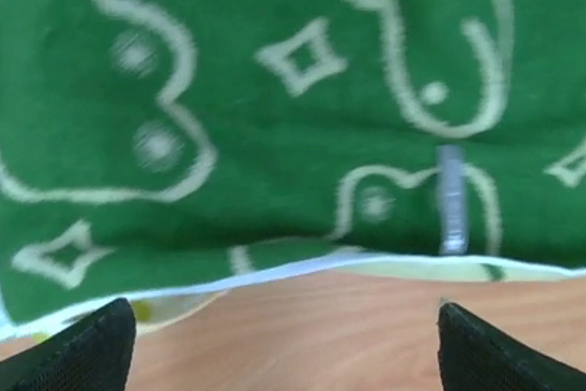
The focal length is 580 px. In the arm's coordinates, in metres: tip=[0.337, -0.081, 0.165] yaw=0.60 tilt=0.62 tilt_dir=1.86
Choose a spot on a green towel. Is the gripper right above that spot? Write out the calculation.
Green towel: pixel (215, 78)
Going straight down, the gripper lands at: (226, 199)
Error right in the picture ≈ -0.003 m
Error up in the picture ≈ 0.058 m
Picture right, in the arm's axes = (cos(yaw), sin(yaw)) = (cos(0.60), sin(0.60)) = (0.825, 0.565)
Picture up, in the arm's axes = (-sin(yaw), cos(yaw)) = (-0.565, 0.825)
Move = error right × picture right + error up × picture up = -0.003 × (0.825, 0.565) + 0.058 × (-0.565, 0.825) = (-0.035, 0.046) m
New position = tip + move = (0.337, -0.081) + (-0.035, 0.046) = (0.302, -0.035) m
Distance to move = √((-0.035)² + 0.046²) = 0.058 m
Lined up (within 0.02 m)? 0.058 ≥ 0.02, so no
